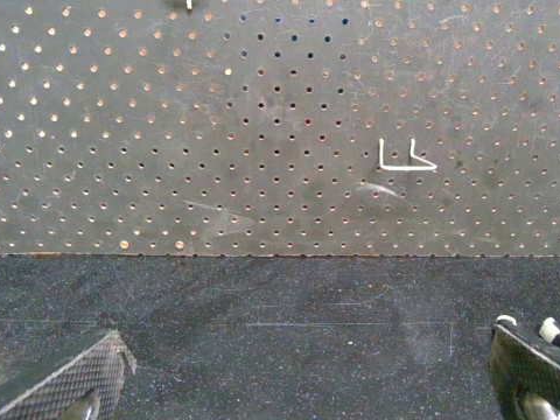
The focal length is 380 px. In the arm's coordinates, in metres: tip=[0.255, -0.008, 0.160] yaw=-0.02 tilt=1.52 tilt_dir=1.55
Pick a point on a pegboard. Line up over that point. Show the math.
Pegboard: at (155, 127)
Going straight down, the gripper lands: below the image
Gap right in the image ≈ -0.131 m
Gap up in the image ≈ 0.230 m
Image right, in the arm's axes = (cos(yaw), sin(yaw)) = (cos(-0.02), sin(-0.02)) = (1.000, -0.020)
Image up, in the arm's axes = (-sin(yaw), cos(yaw)) = (0.020, 1.000)
Move = gap right × image right + gap up × image up = -0.131 × (1.000, -0.020) + 0.230 × (0.020, 1.000) = (-0.126, 0.233) m
Target = tip + move = (0.255, -0.008) + (-0.126, 0.233) = (0.129, 0.225) m
Length of the move = √((-0.126)² + 0.233²) = 0.265 m
Lined up before the move (within 0.02 m)? 0.265 ≥ 0.02, so no
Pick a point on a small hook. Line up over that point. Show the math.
Small hook: at (412, 153)
Going straight down, the gripper lands: below the image
Gap right in the image ≈ 0.087 m
Gap up in the image ≈ 0.251 m
Image right, in the arm's axes = (cos(yaw), sin(yaw)) = (cos(-0.02), sin(-0.02)) = (1.000, -0.020)
Image up, in the arm's axes = (-sin(yaw), cos(yaw)) = (0.020, 1.000)
Move = gap right × image right + gap up × image up = 0.087 × (1.000, -0.020) + 0.251 × (0.020, 1.000) = (0.092, 0.249) m
Target = tip + move = (0.255, -0.008) + (0.092, 0.249) = (0.347, 0.241) m
Length of the move = √(0.092² + 0.249²) = 0.265 m
Lined up before the move (within 0.02 m)? 0.265 ≥ 0.02, so no
